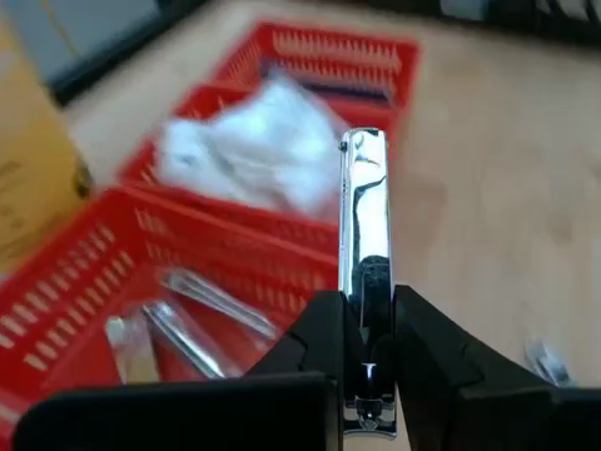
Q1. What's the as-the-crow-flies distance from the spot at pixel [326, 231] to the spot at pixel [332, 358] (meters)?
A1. Estimated: 0.154 meters.

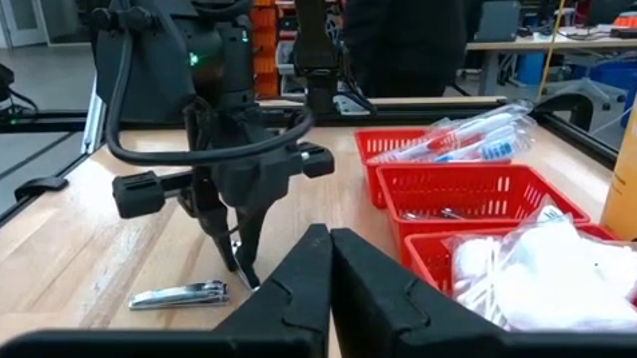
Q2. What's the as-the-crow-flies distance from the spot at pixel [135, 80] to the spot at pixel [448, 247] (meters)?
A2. Estimated: 0.244 meters.

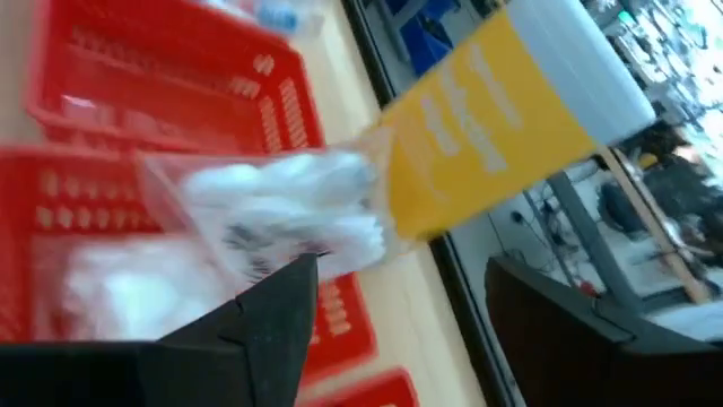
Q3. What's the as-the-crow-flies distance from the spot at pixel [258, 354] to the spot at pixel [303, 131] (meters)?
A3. Estimated: 0.215 meters.

